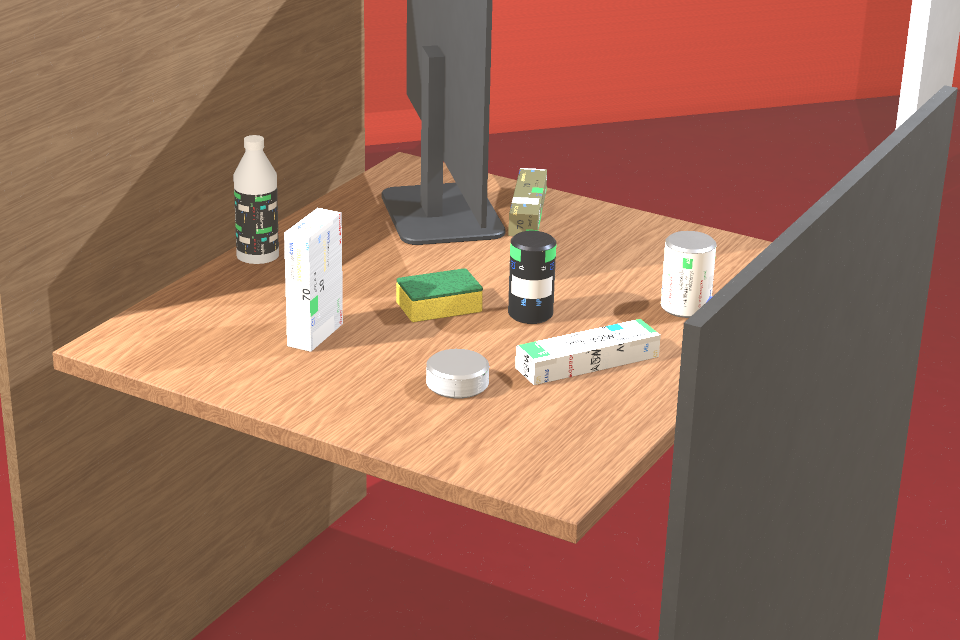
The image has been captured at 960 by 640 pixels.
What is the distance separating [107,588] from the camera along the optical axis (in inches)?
117.99

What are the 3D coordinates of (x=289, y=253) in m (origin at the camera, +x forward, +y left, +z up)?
(2.567, 0.261, 0.091)

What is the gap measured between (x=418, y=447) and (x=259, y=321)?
1.379ft

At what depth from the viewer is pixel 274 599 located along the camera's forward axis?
3364mm

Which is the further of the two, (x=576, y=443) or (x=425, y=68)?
(x=425, y=68)

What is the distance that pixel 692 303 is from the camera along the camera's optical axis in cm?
273.0

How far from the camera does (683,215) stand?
494.8 centimetres

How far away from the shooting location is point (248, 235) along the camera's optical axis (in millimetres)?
2856

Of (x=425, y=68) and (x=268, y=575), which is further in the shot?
(x=268, y=575)

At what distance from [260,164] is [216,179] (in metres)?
0.185

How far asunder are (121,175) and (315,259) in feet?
1.256

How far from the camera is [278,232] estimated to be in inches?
117.42

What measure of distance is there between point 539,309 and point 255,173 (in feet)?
1.585

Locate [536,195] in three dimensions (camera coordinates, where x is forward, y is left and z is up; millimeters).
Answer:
(3037, -91, 201)

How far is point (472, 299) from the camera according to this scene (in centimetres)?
272.9

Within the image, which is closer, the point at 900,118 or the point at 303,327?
the point at 303,327

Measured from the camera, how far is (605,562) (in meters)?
3.493
